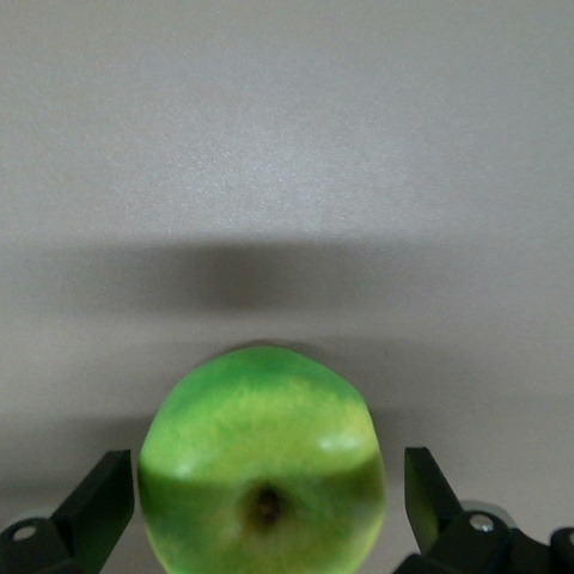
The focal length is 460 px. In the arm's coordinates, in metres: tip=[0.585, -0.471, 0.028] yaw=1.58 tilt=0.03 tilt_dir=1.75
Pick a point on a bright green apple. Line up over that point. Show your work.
Bright green apple: pixel (262, 471)
Spot straight below the gripper: (269, 457)
Error right in the image ≈ -0.001 m
Error up in the image ≈ 0.010 m, after correcting for the viewing angle (in raw pixels, the point is below the landing spot)
Image right, in the arm's axes = (cos(yaw), sin(yaw)) = (cos(1.58), sin(1.58)) = (-0.009, 1.000)
Image up, in the arm's axes = (-sin(yaw), cos(yaw)) = (-1.000, -0.009)
Move = error right × image right + error up × image up = -0.001 × (-0.009, 1.000) + 0.010 × (-1.000, -0.009) = (-0.010, -0.001) m
Target = tip + move = (0.585, -0.471) + (-0.010, -0.001) = (0.575, -0.472) m
Length of the move = √((-0.010)² + (-0.001)²) = 0.010 m
Lined up already (within 0.02 m)? 0.010 < 0.02, so yes
